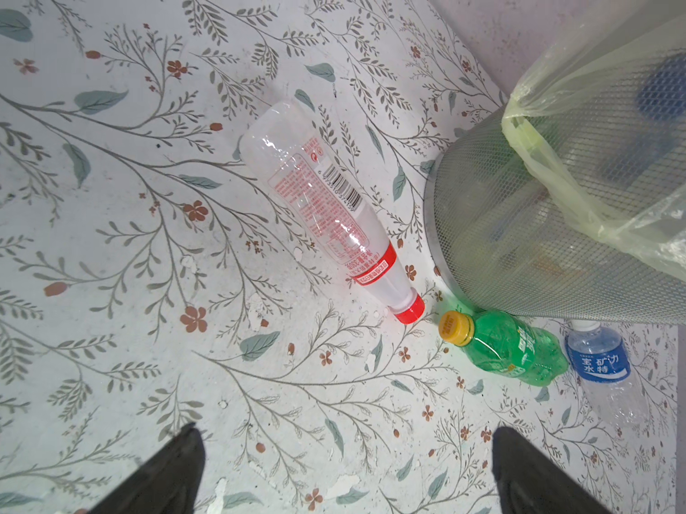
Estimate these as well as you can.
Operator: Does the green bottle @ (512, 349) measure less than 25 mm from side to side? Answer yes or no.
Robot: no
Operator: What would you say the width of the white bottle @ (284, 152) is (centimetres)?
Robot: Maybe 4.8 cm.
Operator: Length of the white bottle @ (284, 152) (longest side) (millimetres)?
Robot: close to 199 mm
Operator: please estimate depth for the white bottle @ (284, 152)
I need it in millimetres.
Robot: Around 203 mm.
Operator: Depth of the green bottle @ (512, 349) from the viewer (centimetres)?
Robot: I'd say 29.9 cm.
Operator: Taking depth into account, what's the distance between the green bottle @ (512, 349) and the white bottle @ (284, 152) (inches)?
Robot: roughly 10.5 in
